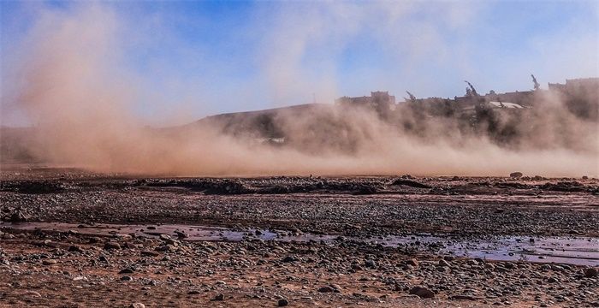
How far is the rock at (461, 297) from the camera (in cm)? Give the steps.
Endpoints: (448, 297), (476, 299)
True size ≈ 38.4 cm
Size in pixels = √((476 - 448)² + (299 - 297)²) = 28 px
Focal length ≈ 630 px
Distance = focal length · true size / size in pixels = 630 · 38.4 / 28 = 864.0 cm
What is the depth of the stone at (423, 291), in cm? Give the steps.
Endpoints: (410, 289), (434, 296)
True size ≈ 34.6 cm
Size in pixels = √((434 - 410)² + (296 - 289)²) = 25 px
Distance = focal length · true size / size in pixels = 630 · 34.6 / 25 = 871.9 cm
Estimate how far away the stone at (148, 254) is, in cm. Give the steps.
Endpoints: (140, 252), (159, 254)
True size ≈ 38.4 cm
Size in pixels = √((159 - 140)² + (254 - 252)²) = 19 px
Distance = focal length · true size / size in pixels = 630 · 38.4 / 19 = 1273.3 cm
